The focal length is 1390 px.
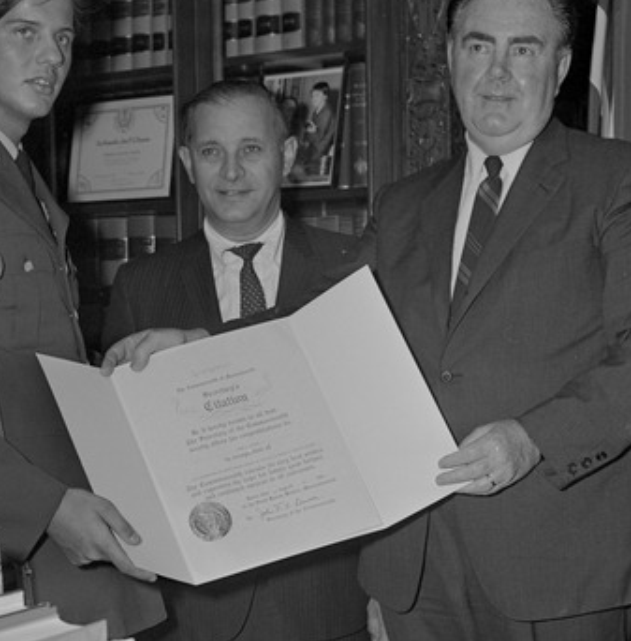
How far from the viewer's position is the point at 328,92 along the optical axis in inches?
90.2

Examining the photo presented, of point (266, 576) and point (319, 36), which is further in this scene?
point (319, 36)

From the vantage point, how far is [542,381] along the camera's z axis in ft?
6.32

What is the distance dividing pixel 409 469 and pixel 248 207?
490mm

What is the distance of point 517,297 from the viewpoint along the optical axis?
1946 millimetres

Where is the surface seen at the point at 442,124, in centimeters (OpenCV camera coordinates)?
(20, -30, 219)

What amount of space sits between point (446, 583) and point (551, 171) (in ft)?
1.97

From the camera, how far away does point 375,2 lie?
231cm

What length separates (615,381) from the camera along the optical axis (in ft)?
6.35

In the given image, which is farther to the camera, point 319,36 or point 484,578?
point 319,36

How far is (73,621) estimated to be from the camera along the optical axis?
6.23 ft

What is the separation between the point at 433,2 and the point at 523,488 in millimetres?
841

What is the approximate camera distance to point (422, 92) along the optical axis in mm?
2258

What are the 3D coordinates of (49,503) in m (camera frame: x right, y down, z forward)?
(-0.36, 0.25, 1.85)

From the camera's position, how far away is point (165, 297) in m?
2.02

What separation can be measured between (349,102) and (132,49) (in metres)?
0.39

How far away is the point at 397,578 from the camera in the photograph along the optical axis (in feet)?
6.47

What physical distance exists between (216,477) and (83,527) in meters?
0.22

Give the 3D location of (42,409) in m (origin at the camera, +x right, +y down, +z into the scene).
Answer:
(-0.37, 0.12, 1.86)

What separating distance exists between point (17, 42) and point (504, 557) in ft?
3.27

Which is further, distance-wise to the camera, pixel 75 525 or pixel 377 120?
pixel 377 120
